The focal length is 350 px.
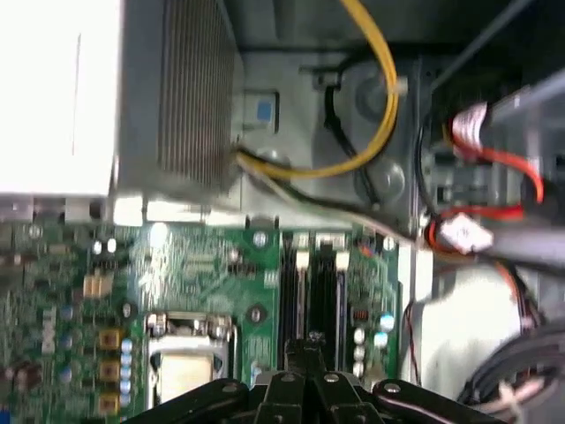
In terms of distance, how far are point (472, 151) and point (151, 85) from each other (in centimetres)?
12.6

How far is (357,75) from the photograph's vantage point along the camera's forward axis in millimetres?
213

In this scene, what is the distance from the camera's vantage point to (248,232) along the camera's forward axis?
203 mm

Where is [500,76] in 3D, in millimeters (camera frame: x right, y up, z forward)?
(86, 55, 136)

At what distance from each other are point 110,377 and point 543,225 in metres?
0.219

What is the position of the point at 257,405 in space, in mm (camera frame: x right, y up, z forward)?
(-7, -54, 99)

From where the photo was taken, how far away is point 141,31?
2.70 inches

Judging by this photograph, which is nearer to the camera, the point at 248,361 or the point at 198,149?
the point at 198,149

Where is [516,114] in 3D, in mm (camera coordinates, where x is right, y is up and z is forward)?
(88, 38, 129)

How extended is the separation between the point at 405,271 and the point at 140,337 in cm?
15.9

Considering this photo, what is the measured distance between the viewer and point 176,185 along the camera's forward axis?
9.3cm

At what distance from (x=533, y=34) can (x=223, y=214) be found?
16.3cm

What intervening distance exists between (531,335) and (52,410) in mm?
254

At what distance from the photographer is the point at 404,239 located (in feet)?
0.619

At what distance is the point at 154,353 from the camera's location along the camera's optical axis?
19.7cm

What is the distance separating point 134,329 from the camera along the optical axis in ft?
0.658

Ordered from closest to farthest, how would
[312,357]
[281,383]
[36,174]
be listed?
[36,174] < [281,383] < [312,357]

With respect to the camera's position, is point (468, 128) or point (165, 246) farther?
point (165, 246)

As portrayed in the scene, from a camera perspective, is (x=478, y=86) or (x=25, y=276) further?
(x=25, y=276)

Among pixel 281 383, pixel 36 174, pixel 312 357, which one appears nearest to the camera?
pixel 36 174

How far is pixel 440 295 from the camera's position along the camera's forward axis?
21.3cm

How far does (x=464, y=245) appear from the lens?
0.134m

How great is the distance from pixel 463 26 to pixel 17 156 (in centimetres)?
20.1
